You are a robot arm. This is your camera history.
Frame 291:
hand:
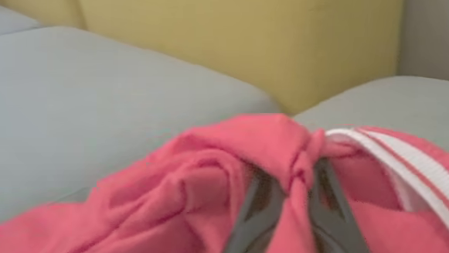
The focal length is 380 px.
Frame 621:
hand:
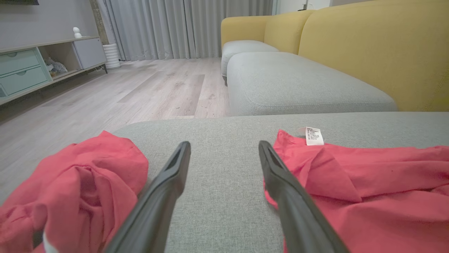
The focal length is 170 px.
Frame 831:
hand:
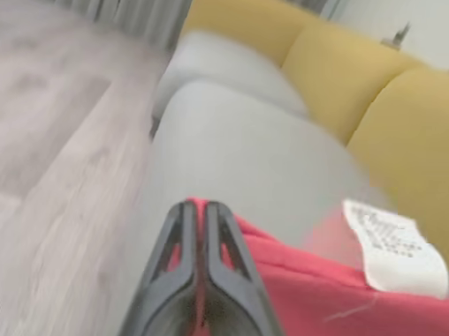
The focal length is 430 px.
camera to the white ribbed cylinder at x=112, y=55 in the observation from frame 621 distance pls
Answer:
Close to 265.8 centimetres.
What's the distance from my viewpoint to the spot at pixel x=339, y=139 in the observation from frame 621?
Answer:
Close to 30.0 centimetres.
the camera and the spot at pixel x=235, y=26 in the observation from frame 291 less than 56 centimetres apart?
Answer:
No.
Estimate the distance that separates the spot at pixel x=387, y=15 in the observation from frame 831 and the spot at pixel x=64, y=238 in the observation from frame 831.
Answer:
Straight line: 206.4 centimetres.
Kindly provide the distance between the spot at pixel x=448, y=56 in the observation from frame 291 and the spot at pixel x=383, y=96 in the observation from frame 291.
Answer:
Roughly 34.2 centimetres in a straight line.
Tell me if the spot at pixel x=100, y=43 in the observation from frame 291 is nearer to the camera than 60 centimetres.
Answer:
No.
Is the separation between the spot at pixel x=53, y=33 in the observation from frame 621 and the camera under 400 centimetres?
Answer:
Yes.
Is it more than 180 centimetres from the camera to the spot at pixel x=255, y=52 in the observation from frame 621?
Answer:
No.
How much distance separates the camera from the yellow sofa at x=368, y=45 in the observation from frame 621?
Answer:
It's roughly 74.8 centimetres from the lens.
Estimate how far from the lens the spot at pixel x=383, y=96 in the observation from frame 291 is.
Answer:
Maybe 53.5 centimetres.
